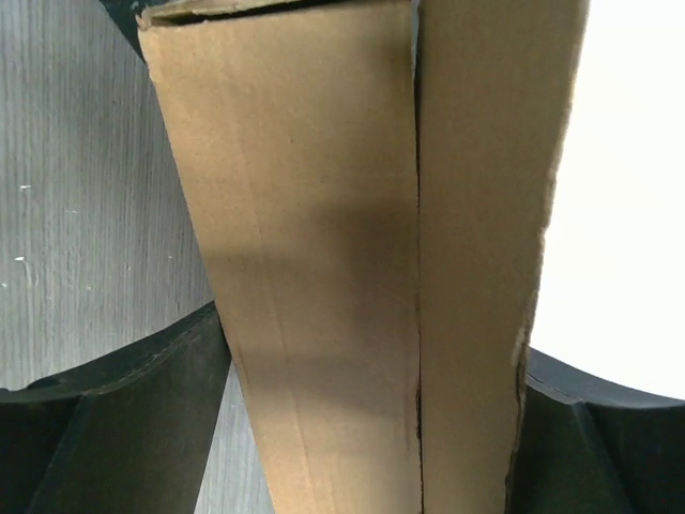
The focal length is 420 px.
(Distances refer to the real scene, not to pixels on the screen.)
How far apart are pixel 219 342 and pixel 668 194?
0.570m

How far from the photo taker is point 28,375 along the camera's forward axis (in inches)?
8.41

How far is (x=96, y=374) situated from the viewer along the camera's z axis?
3.08 inches

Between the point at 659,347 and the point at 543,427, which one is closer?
the point at 543,427

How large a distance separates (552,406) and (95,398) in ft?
0.234

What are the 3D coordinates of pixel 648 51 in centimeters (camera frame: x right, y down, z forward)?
(36.4, -24.5, 49.7)

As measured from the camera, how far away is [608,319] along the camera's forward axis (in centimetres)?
53.8

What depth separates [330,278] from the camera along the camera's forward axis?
3.63 inches

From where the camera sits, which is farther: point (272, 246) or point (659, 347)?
point (659, 347)

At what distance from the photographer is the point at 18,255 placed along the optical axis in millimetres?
198

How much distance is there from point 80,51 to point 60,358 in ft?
0.516

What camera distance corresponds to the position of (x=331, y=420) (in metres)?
0.113

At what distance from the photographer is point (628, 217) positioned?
519 mm

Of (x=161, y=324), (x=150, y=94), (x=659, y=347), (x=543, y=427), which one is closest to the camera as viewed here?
(x=543, y=427)

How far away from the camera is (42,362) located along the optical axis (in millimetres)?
217

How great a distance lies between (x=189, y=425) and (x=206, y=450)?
1.8 cm

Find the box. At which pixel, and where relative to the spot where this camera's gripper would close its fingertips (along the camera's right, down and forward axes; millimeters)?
(353,269), offset (5, -15, -59)

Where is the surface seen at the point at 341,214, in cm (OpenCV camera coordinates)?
(0.0, -0.8, 8.4)
